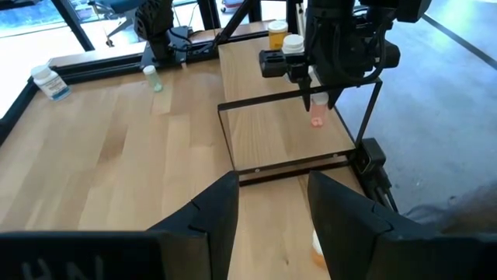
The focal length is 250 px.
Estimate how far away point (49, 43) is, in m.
2.41
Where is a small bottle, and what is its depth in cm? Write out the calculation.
Position in the image: (47, 78)
Opposite edges: (41, 89), (58, 74)
Span in pixels = √((58 - 41)² + (89 - 74)²) = 23 px
Real span ≈ 5.3 cm
Distance from the camera = focal length × real span / span in pixels = 250 × 5.3 / 23 = 57.6 cm
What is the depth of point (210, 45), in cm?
71.1
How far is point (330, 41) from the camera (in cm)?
30.3
